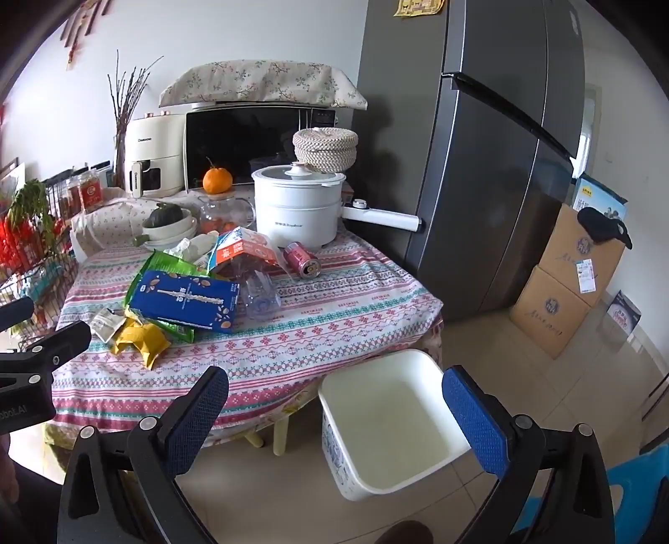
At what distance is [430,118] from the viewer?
0.503 metres

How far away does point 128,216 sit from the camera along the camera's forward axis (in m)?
0.589

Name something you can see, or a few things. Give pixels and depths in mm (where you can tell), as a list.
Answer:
- red can (302, 260): 500 mm
- yellow wrapper (142, 339): 287 mm
- blue carton (188, 299): 358 mm
- fridge (480, 168): 534 mm
- empty white bin (388, 419): 494 mm
- crushed clear bottle (259, 293)

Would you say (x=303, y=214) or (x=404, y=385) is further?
(x=303, y=214)

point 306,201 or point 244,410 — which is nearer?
point 244,410

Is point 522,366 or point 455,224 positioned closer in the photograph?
point 455,224

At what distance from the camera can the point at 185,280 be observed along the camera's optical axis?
0.375 metres

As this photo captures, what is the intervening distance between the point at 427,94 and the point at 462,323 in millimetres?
823

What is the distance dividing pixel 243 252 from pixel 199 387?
376 millimetres

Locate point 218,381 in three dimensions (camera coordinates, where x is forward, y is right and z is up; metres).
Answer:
(0.094, -0.048, -0.036)

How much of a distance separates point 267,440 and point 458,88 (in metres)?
0.923

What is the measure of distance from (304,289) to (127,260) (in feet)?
1.617

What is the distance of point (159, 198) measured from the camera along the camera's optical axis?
2.078ft

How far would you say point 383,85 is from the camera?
0.636 m

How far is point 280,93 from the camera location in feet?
1.747

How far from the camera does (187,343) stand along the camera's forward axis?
0.350 m

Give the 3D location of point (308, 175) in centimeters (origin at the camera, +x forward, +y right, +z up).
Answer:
(57.2, -6.6, 28.7)

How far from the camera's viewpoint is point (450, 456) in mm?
293
